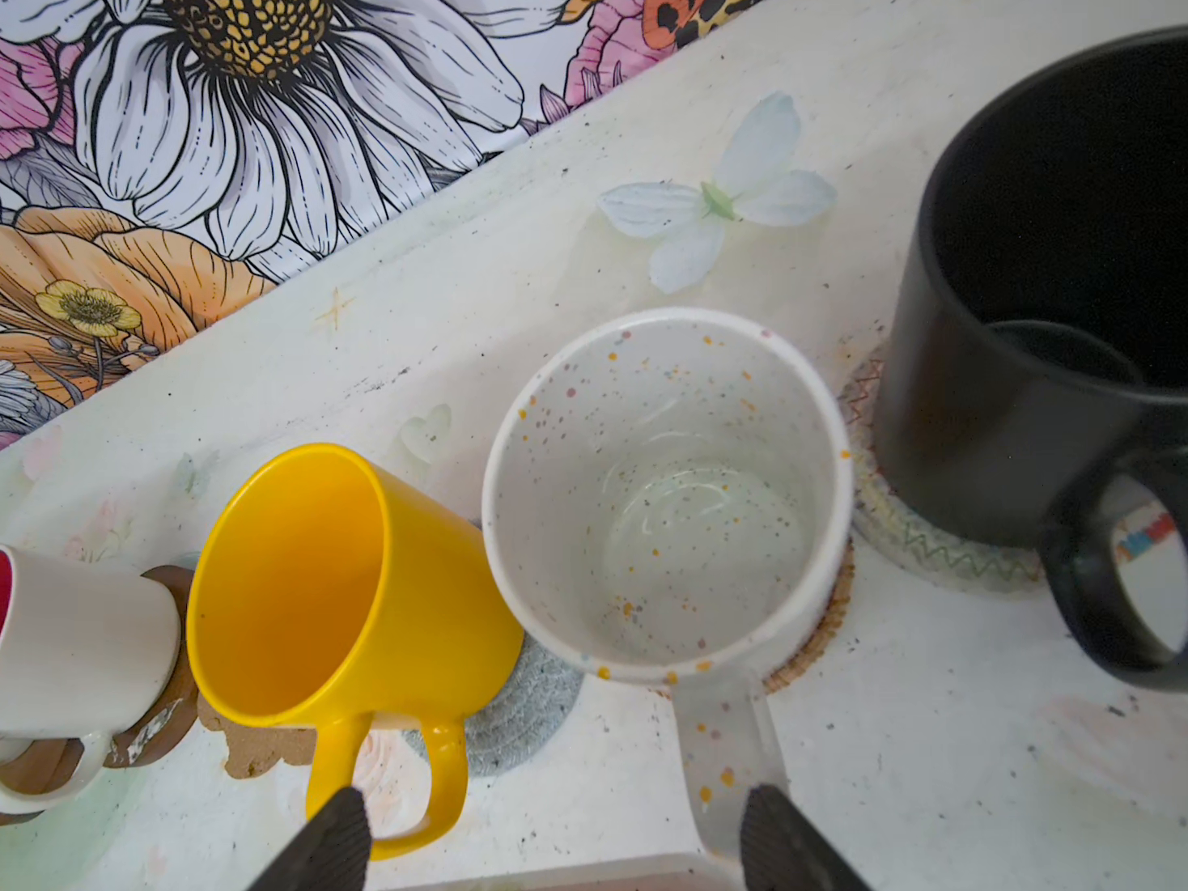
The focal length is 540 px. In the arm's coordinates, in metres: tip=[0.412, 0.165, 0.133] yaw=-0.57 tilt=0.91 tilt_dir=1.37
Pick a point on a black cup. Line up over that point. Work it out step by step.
Black cup: pixel (1105, 329)
Where the gripper would land: (688, 768)
Error right in the picture ≈ 0.145 m
Error up in the picture ≈ 0.122 m
Picture right, in the arm's axes = (cos(yaw), sin(yaw)) = (cos(-0.57), sin(-0.57)) = (0.842, -0.540)
Picture up, in the arm's axes = (-sin(yaw), cos(yaw)) = (0.540, 0.842)
Move = error right × picture right + error up × picture up = 0.145 × (0.842, -0.540) + 0.122 × (0.540, 0.842) = (0.188, 0.024) m
New position = tip + move = (0.412, 0.165) + (0.188, 0.024) = (0.600, 0.189) m
Length of the move = √(0.188² + 0.024²) = 0.190 m
Lined up to begin with (within 0.02 m)? 0.190 ≥ 0.02, so no
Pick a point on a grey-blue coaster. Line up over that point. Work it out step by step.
Grey-blue coaster: pixel (532, 715)
Where the gripper would land: (688, 768)
Error right in the picture ≈ -0.061 m
Error up in the picture ≈ 0.018 m
Picture right, in the arm's axes = (cos(yaw), sin(yaw)) = (cos(-0.57), sin(-0.57)) = (0.842, -0.540)
Picture up, in the arm's axes = (-sin(yaw), cos(yaw)) = (0.540, 0.842)
Move = error right × picture right + error up × picture up = -0.061 × (0.842, -0.540) + 0.018 × (0.540, 0.842) = (-0.042, 0.048) m
New position = tip + move = (0.412, 0.165) + (-0.042, 0.048) = (0.370, 0.213) m
Length of the move = √((-0.042)² + 0.048²) = 0.064 m
Lined up to begin with (within 0.02 m)? 0.064 ≥ 0.02, so no
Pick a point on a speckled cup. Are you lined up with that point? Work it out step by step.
Speckled cup: pixel (668, 489)
Where the gripper would land: (688, 768)
Error right in the picture ≈ 0.003 m
Error up in the picture ≈ 0.097 m
Picture right, in the arm's axes = (cos(yaw), sin(yaw)) = (cos(-0.57), sin(-0.57)) = (0.842, -0.540)
Picture up, in the arm's axes = (-sin(yaw), cos(yaw)) = (0.540, 0.842)
Move = error right × picture right + error up × picture up = 0.003 × (0.842, -0.540) + 0.097 × (0.540, 0.842) = (0.055, 0.080) m
New position = tip + move = (0.412, 0.165) + (0.055, 0.080) = (0.467, 0.245) m
Length of the move = √(0.055² + 0.080²) = 0.097 m
Lined up (within 0.02 m)? 0.097 ≥ 0.02, so no
